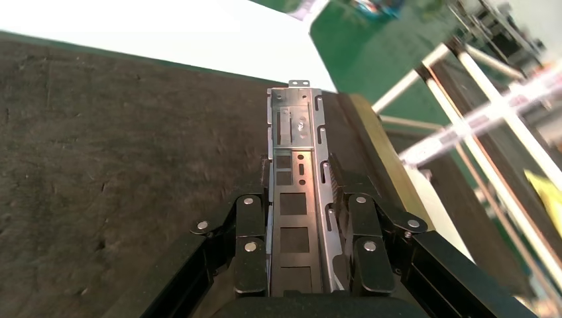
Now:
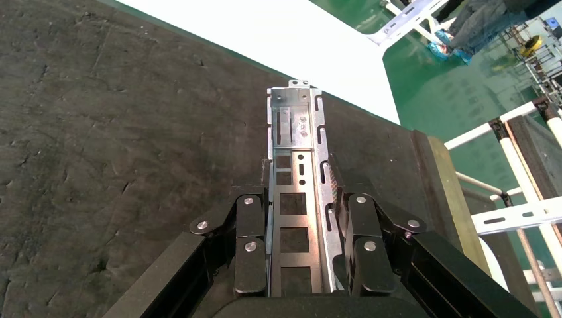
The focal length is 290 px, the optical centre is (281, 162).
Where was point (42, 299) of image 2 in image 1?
[66, 274]
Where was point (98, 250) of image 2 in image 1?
[95, 234]
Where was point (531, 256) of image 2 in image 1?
[476, 175]
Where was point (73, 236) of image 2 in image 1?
[73, 229]
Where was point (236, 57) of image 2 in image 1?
[166, 66]
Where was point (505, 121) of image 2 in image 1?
[428, 66]
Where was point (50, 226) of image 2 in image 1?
[54, 226]
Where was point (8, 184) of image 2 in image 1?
[11, 204]
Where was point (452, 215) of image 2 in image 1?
[380, 154]
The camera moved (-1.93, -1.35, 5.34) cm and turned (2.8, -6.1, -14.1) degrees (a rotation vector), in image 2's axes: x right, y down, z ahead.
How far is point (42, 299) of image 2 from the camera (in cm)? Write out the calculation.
In image 1: (66, 274)
Lens distortion: small
Corrected for the turn = (66, 274) rotated by (-2.8, 6.1, 14.1) degrees = (87, 232)
Shift in y = 232 − 299 = -67 px
Pixels from centre = 232 − 162 = 70 px
Depth = (focal length × move down − pixels from centre × move ahead) ÷ shift = (290 × (-1.35) − 70 × 5.34) ÷ (-67) = (-391.5 − 373.8) ÷ (-67) = -765.3 ÷ (-67) = 11.4 cm
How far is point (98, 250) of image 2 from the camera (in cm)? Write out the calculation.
In image 1: (95, 234)
Lens distortion: small
Corrected for the turn = (95, 234) rotated by (-2.8, 6.1, 14.1) degrees = (122, 203)
Shift in y = 203 − 250 = -47 px
Pixels from centre = 203 − 162 = 41 px
Depth = (focal length × move down − pixels from centre × move ahead) ÷ shift = (290 × (-1.35) − 41 × 5.34) ÷ (-47) = (-391.5 − 218.94) ÷ (-47) = -610.44 ÷ (-47) = 13.0 cm
